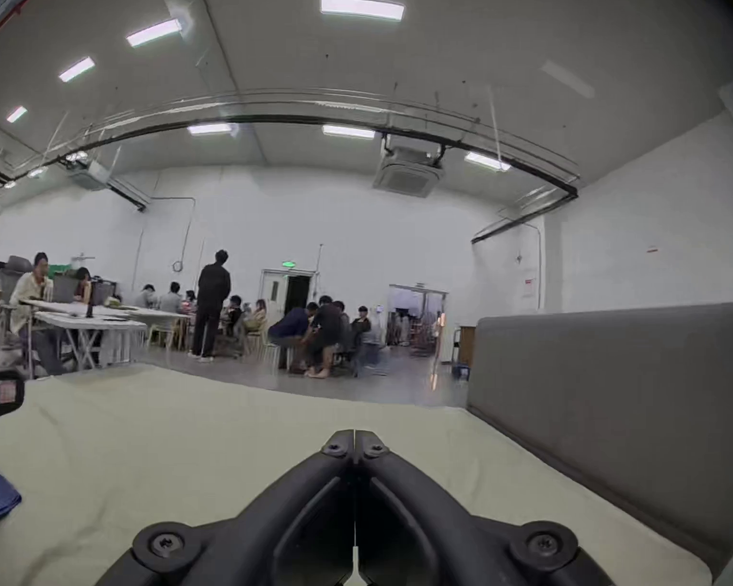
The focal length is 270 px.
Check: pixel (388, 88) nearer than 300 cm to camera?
no
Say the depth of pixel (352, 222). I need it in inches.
roughly 295.1 in
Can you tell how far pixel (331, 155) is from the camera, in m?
roughly 6.940 m
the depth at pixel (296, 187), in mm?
roughly 7423 mm
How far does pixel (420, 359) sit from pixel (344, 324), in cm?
roughly 396.2 cm
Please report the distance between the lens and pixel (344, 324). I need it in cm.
roughly 422.6 cm
